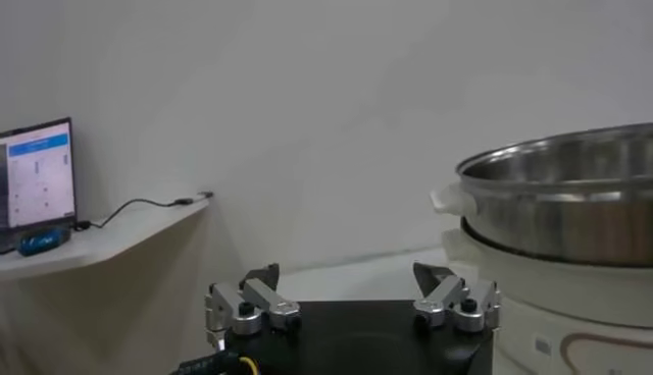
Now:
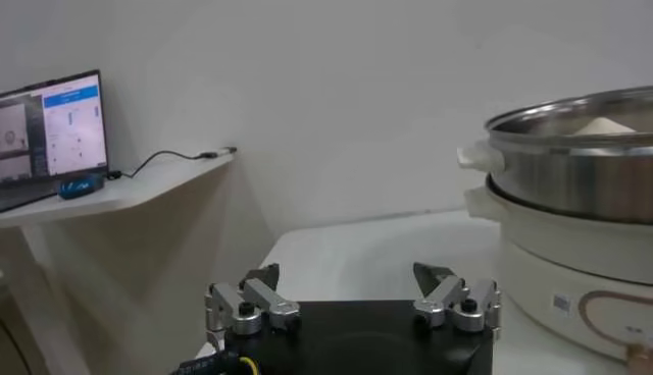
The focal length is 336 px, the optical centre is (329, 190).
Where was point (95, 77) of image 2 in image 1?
[66, 125]
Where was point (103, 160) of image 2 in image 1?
[71, 210]
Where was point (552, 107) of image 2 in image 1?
[516, 149]
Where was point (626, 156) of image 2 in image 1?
[589, 202]
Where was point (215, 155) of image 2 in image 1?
[191, 201]
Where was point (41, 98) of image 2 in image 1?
[6, 147]
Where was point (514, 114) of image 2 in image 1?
[483, 156]
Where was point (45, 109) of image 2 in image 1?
[9, 158]
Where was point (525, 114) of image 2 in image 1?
[493, 156]
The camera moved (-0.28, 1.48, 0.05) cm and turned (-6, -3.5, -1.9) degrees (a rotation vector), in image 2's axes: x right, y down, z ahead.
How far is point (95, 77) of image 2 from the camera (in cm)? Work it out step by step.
Match in image 1: (66, 125)
Lens distortion: small
Without the rotation = (66, 125) rotated by (6, 3.5, 1.9) degrees = (94, 83)
Shift in y = 83 − 77 = 6 px, too small to triangulate
Depth by eye ≈ 74.0 cm
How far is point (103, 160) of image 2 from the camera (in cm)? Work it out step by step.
Match in image 1: (71, 210)
Lens distortion: small
Without the rotation = (71, 210) rotated by (6, 3.5, 1.9) degrees = (102, 167)
Shift in y = 167 − 160 = 7 px, too small to triangulate
Depth by eye ≈ 73.8 cm
